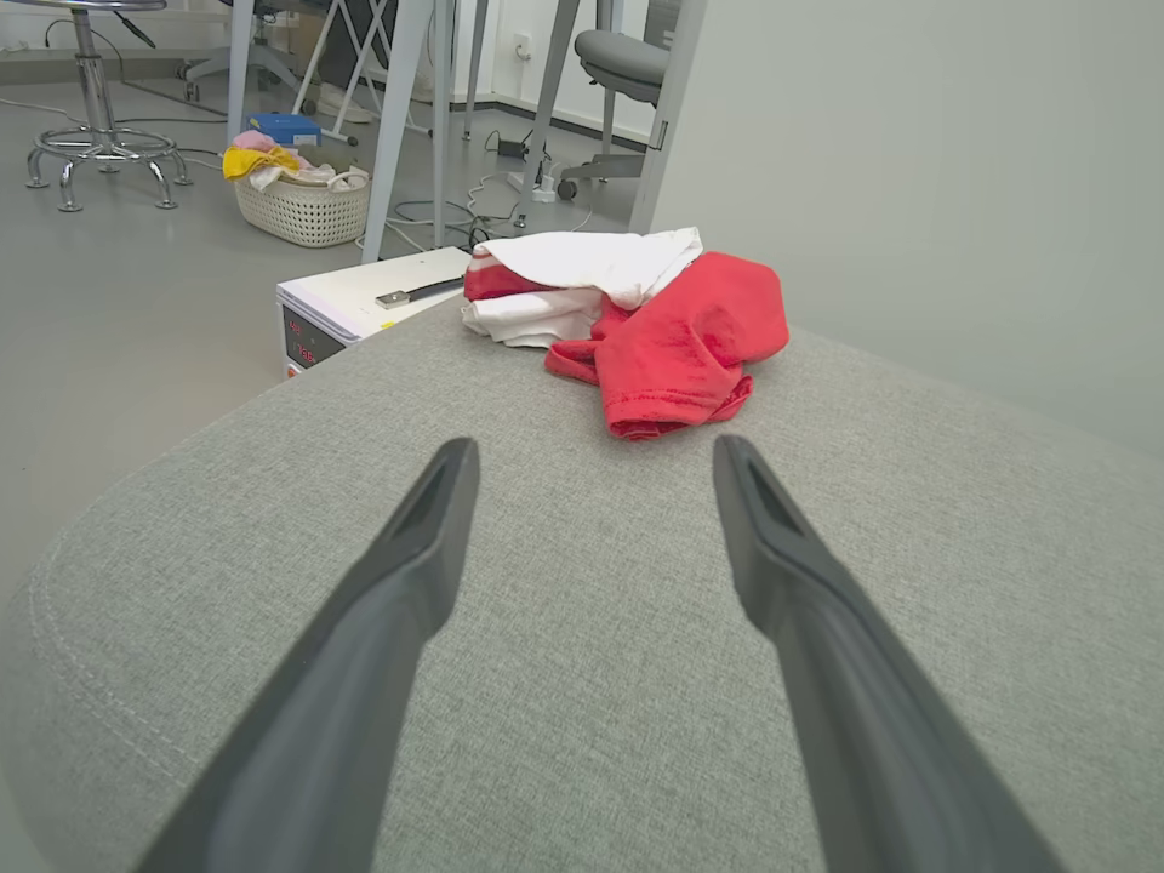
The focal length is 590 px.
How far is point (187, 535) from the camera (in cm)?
25.0
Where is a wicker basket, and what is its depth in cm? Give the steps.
Position in the image: (309, 214)
Edges: (302, 185), (307, 246)
Span in pixels = sqrt((307 - 302)^2 + (246 - 185)^2) = 61 px
Physical span ≈ 12.9 cm
Depth = focal length * physical span / span in pixels = 590 * 12.9 / 61 = 124.8 cm
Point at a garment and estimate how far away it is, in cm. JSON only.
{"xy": [665, 355], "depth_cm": 31.5}
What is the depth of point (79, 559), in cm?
24.5
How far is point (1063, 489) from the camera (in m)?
0.348
